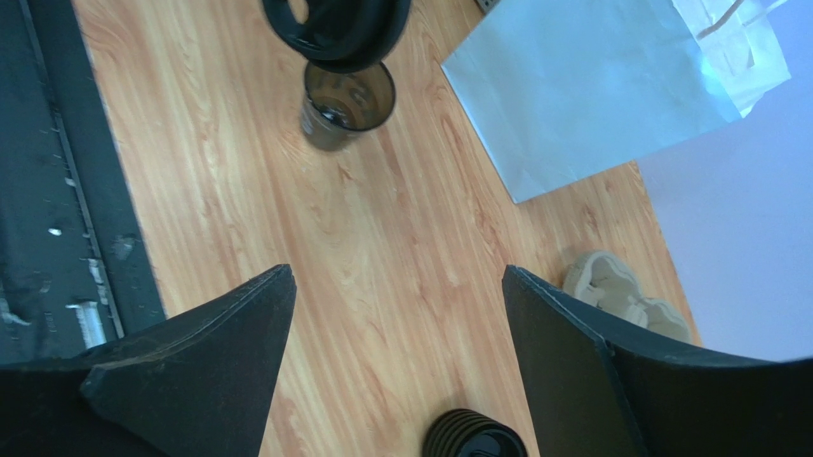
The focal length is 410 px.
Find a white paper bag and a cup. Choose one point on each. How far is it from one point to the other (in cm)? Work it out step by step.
White paper bag: pixel (594, 80), depth ≈ 38.0 cm
Cup: pixel (348, 102), depth ≈ 45.8 cm
Gap across the image ≈ 23.9 cm
Depth gap = 45.8 − 38.0 = 7.8 cm
Distance = √(gap across the image² + depth gap²) = √(23.9² + 7.8²) = 25.1 cm
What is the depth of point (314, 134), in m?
0.409
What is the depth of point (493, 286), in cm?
51.4
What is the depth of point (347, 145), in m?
0.440
